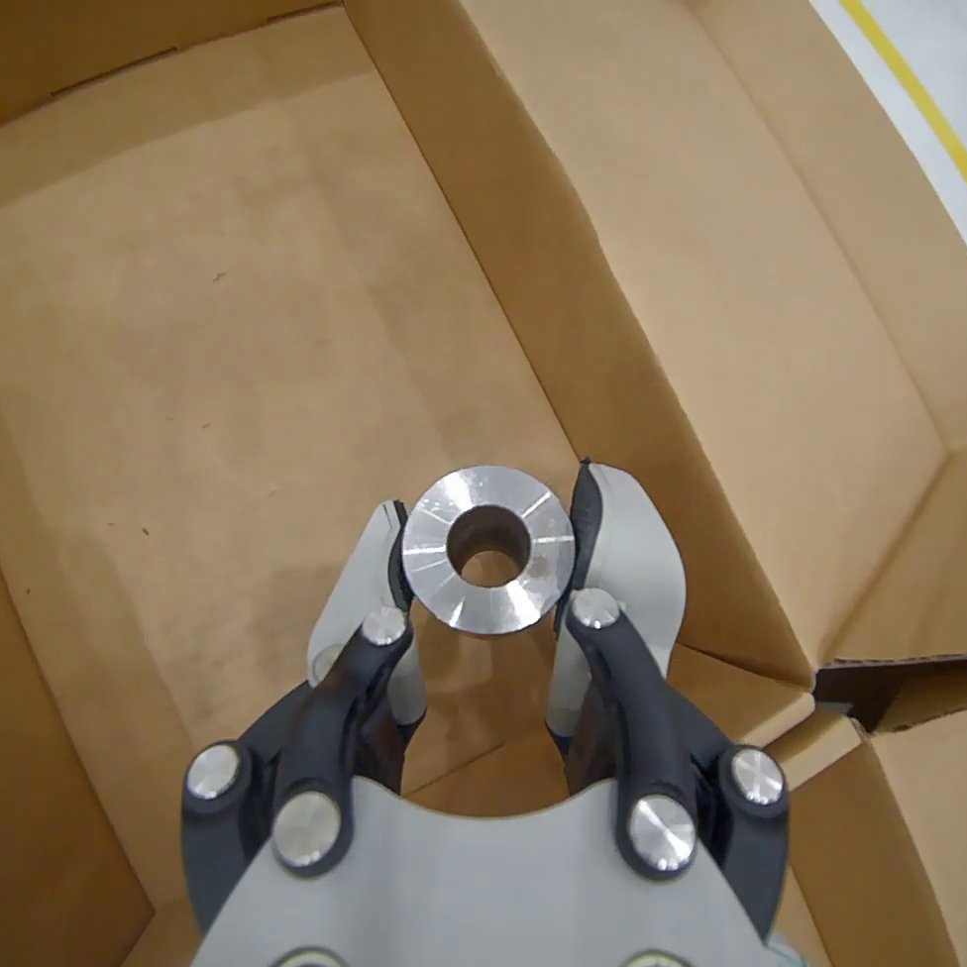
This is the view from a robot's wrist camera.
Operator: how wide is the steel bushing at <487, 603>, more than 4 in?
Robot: nope
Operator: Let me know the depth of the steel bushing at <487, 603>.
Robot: Looks like 0.107 m.
